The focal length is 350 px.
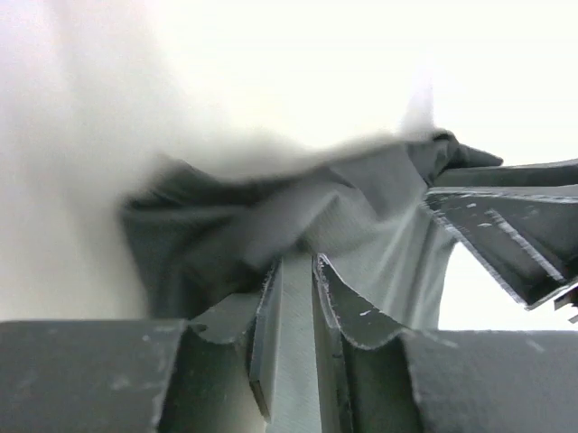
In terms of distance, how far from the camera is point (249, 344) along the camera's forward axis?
0.207ft

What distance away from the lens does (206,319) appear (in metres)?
0.08

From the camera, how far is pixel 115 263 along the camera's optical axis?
115mm

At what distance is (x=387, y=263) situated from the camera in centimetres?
23.1

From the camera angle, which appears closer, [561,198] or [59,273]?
[59,273]

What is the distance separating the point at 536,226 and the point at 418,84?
4.29 inches

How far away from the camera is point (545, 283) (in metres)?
0.18

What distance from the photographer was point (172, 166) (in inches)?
4.73

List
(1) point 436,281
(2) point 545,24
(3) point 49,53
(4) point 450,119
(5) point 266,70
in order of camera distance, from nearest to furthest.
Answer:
(3) point 49,53 < (5) point 266,70 < (4) point 450,119 < (1) point 436,281 < (2) point 545,24

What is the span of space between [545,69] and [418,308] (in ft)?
1.19

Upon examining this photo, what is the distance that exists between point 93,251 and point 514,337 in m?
0.11

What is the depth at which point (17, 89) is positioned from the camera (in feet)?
0.28

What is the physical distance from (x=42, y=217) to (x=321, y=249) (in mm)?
117

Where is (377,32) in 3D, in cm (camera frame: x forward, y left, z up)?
(17.9, -4.3, 9.5)

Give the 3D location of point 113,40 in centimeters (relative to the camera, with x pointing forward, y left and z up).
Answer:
(9.8, 5.0, 5.0)

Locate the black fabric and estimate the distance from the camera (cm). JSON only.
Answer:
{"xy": [361, 207], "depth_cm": 19.1}

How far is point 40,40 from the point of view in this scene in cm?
8.7

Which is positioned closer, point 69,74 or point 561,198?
point 69,74
